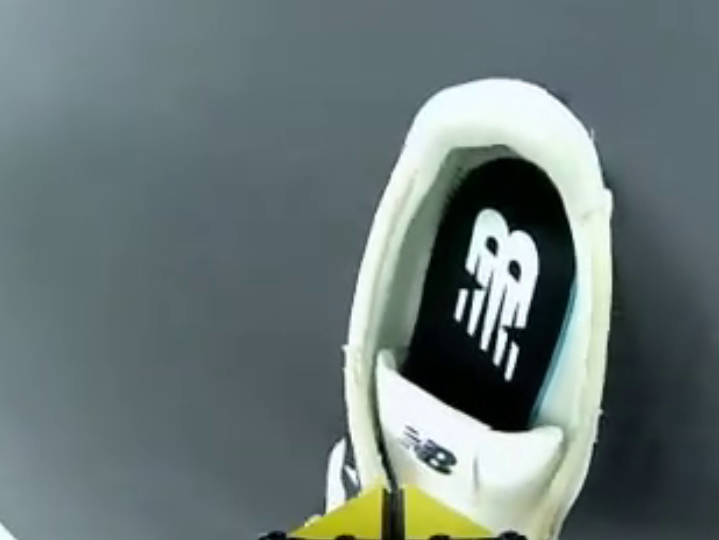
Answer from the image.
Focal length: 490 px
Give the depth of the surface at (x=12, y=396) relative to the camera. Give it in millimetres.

325

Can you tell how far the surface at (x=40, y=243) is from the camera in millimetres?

301

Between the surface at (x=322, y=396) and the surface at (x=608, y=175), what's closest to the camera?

surface at (x=608, y=175)

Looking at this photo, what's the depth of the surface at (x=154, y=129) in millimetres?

264

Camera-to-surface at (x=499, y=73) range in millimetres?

209

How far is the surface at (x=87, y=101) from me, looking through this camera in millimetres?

282

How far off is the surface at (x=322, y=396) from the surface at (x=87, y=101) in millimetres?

249

